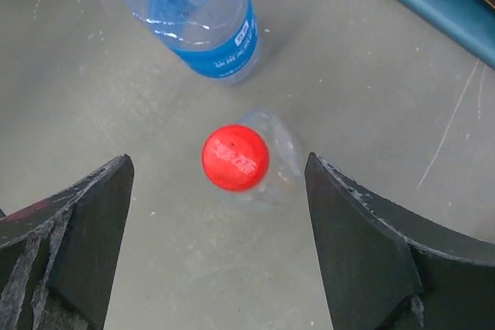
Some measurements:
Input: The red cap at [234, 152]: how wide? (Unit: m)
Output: Just about 0.029 m.
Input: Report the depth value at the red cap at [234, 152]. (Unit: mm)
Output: It's roughly 172 mm from the lens.
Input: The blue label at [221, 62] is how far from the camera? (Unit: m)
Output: About 0.264 m.
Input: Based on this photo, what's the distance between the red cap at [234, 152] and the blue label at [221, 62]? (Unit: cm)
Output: approx 10.5 cm
